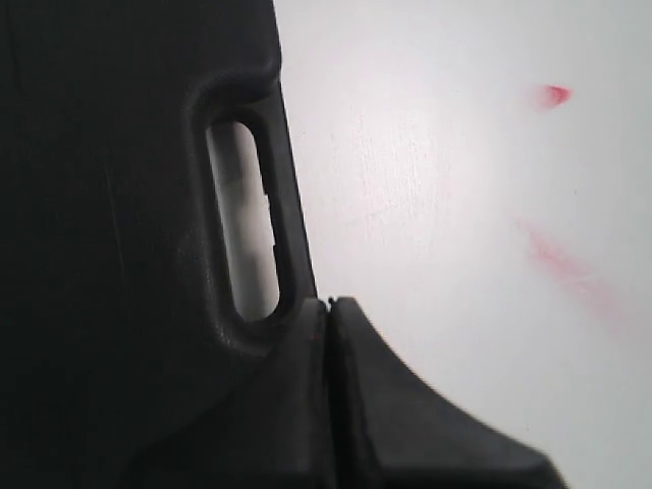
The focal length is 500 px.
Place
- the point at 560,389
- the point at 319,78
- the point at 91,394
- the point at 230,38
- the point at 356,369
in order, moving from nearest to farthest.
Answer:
the point at 356,369 → the point at 91,394 → the point at 230,38 → the point at 319,78 → the point at 560,389

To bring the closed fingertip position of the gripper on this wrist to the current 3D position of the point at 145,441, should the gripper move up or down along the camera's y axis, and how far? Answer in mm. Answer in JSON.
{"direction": "down", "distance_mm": 47}

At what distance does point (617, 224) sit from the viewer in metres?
0.34

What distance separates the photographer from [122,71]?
19.5cm

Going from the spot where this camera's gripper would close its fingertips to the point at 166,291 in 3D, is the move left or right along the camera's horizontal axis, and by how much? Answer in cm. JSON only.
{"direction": "left", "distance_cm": 6.1}

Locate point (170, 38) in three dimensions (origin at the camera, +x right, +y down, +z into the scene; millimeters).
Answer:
(-62, -74, 203)

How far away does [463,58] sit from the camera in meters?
0.32

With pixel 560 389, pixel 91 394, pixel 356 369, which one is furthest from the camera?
pixel 560 389

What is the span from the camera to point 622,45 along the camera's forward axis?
1.179ft

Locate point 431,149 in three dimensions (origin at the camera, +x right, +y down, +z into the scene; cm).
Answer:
(6.5, -4.4, 30.3)

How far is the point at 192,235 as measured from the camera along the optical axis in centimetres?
19.6

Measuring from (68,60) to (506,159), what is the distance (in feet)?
0.81

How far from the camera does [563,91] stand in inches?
13.27

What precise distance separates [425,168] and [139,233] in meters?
0.17

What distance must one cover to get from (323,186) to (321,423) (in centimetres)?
21.8

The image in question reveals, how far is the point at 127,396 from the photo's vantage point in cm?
18.1

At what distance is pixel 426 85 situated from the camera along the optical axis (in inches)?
12.09

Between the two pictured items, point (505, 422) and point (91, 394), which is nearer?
point (91, 394)

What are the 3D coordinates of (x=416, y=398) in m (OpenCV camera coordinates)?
(0.013, 0.026, 0.074)

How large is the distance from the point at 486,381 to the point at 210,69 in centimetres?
23.1

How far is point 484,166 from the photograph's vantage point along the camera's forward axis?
1.023ft

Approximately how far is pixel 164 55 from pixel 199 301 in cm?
9.8

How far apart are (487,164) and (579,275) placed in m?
0.10

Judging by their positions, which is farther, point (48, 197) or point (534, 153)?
point (534, 153)

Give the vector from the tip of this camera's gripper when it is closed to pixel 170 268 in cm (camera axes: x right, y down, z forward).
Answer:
(-6.0, -1.4, 7.2)

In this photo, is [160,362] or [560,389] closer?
[160,362]

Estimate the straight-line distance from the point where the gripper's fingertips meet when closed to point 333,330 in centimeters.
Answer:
2.3
